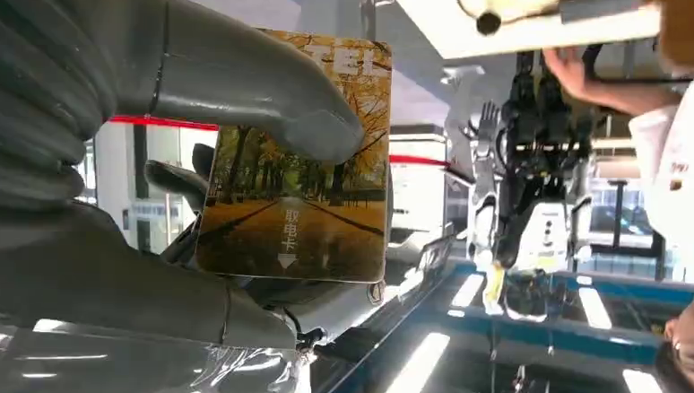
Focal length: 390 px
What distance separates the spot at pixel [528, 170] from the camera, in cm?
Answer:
It's 202.7cm away.
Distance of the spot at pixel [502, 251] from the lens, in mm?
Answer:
It's about 2028mm away.
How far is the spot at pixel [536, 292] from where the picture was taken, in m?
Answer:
Roughly 2.059m from the viewpoint.
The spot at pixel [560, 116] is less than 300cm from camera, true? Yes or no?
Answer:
Yes
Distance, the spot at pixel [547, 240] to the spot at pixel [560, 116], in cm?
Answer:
roughly 67.2cm
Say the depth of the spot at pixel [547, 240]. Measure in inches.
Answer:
The spot at pixel [547, 240] sits about 77.0in away.
